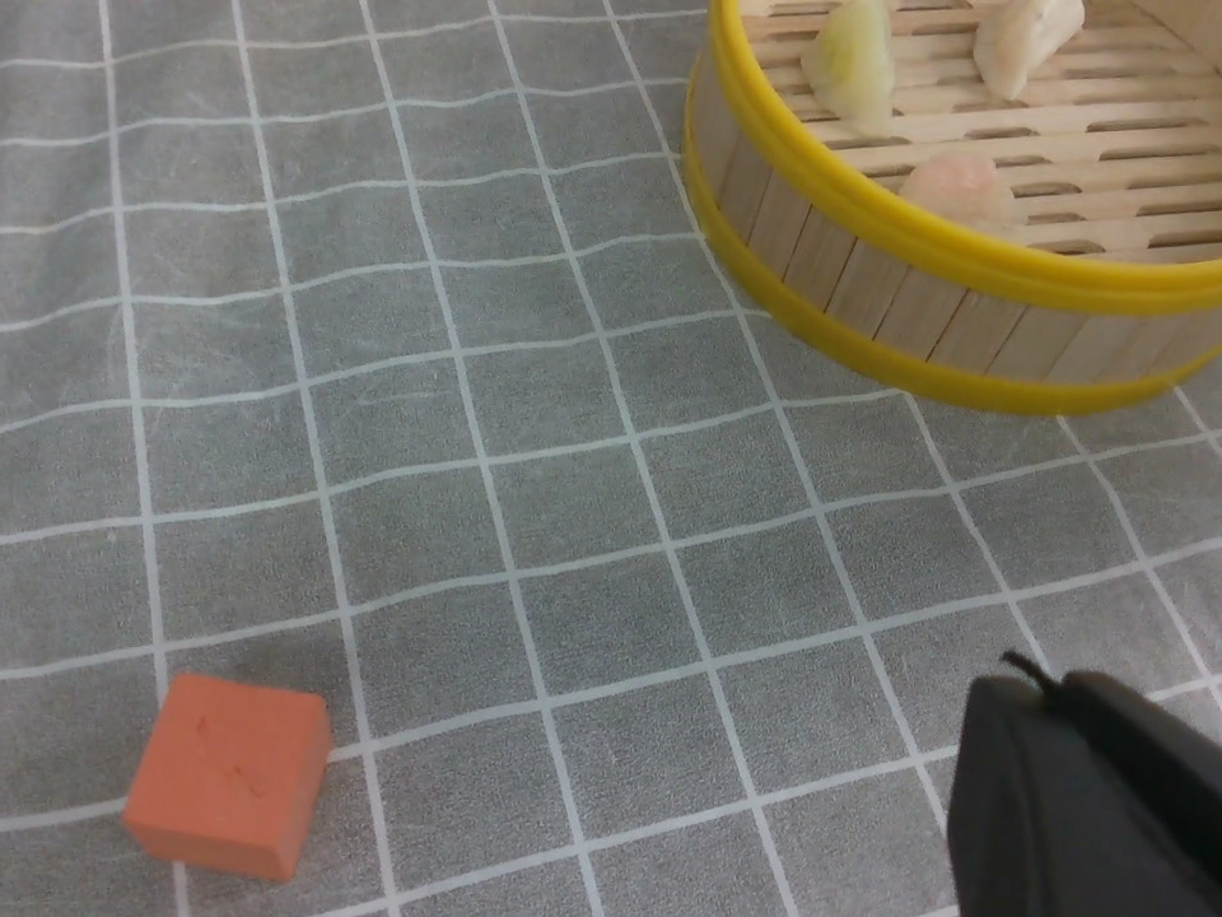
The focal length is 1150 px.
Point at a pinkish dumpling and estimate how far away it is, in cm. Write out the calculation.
Position in the image: (956, 186)
Edges: (917, 167), (1015, 207)
Size in the image = √((1015 - 917)² + (207 - 167)²) = 106 px
Actual size ≈ 3.5 cm
Distance = focal length × actual size / size in the image = 1150 × 3.5 / 106 = 38.0 cm
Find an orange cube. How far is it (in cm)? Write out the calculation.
Position in the image: (232, 766)
Edges: (202, 866), (254, 686)
Size in the image = √((254 - 202)² + (866 - 686)²) = 187 px
Actual size ≈ 4.2 cm
Distance = focal length × actual size / size in the image = 1150 × 4.2 / 187 = 25.8 cm
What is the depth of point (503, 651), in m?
0.318
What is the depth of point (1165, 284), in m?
0.340
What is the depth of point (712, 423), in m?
0.369
